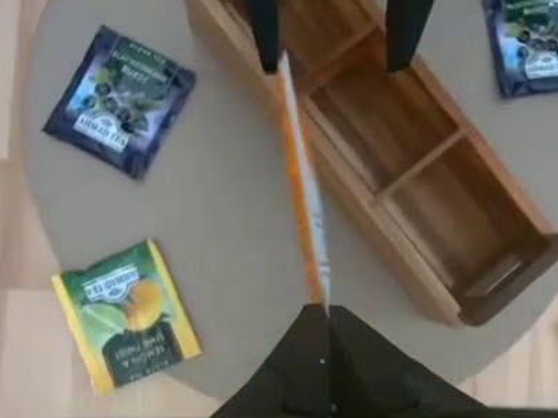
Prompt: If the wooden tray at [465, 242] marks the destination, how far should the navy packet at [114, 113] travel left/right, up/down and forward/back as the camera sees it? Use inches. Round it.
Response: 9 inches right, 3 inches down, 0 inches forward

Prompt: Is the navy packet wider than what fits between fingers that open to 5 inches? True or false?
Response: false

